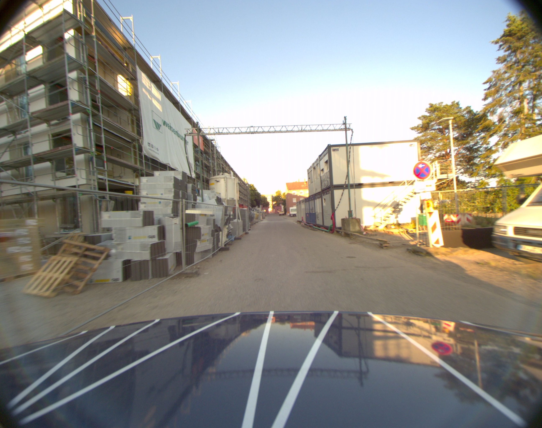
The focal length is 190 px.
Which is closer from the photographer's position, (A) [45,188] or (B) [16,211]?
(A) [45,188]

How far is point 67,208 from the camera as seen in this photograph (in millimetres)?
10995

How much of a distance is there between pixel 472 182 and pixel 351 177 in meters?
29.1

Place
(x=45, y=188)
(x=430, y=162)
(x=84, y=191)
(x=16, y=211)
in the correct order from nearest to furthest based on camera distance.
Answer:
(x=84, y=191), (x=45, y=188), (x=16, y=211), (x=430, y=162)

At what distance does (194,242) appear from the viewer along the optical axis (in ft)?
19.1

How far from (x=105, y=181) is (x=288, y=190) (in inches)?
2549

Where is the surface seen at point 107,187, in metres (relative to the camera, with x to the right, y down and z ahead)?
(-10.35, -1.78, 11.96)

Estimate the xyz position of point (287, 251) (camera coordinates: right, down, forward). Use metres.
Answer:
(0.67, 1.52, 8.28)

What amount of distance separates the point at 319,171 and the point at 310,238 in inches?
236

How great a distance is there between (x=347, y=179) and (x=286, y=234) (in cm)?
594

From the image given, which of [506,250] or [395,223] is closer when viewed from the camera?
[506,250]

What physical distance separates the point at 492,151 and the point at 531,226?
2300 cm

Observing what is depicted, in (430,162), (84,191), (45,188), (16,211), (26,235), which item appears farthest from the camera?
(430,162)

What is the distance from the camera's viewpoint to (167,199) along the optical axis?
5965 mm

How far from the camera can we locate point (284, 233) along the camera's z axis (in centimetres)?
1564

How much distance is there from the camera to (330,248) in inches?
333

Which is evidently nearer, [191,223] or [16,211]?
[191,223]

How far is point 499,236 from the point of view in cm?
446

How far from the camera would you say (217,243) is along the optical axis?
7.67 metres

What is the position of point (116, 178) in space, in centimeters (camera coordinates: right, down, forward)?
(-1100, -268, 1347)

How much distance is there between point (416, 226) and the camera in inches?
465

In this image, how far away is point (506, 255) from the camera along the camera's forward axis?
4.15 m

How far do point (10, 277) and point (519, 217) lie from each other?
41.0 feet
